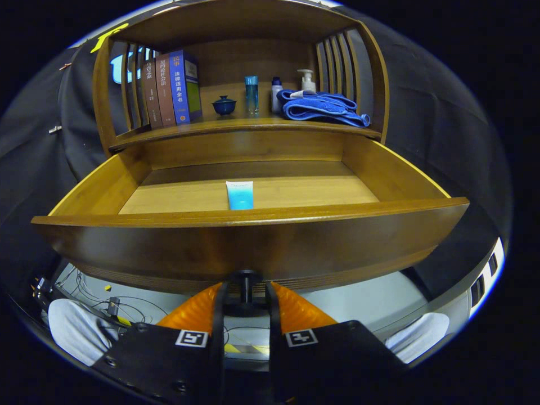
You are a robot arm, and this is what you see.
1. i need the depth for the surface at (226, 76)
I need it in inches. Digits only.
17.8
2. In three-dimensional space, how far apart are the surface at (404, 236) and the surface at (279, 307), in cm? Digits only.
12.1
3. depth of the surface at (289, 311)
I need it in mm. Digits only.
88
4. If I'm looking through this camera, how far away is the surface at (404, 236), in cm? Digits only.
12.5
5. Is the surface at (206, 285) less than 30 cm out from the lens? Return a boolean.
True
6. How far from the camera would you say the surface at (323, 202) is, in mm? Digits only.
291
